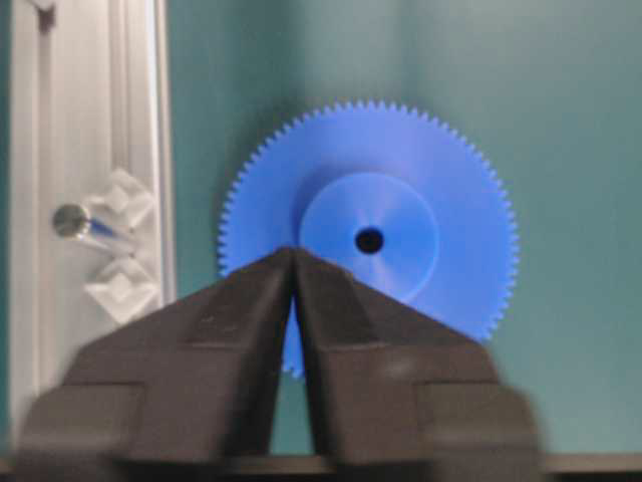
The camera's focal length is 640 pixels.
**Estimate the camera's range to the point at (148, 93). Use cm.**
The point at (148, 93) sits about 27.4 cm away.

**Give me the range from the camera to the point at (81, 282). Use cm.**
That's 25.6 cm.

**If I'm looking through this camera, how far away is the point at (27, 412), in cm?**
Estimated at 9.0 cm.

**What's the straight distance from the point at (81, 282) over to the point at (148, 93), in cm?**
The distance is about 8.5 cm.

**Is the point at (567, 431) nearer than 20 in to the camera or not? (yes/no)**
Yes

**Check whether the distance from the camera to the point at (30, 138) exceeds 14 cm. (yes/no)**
Yes

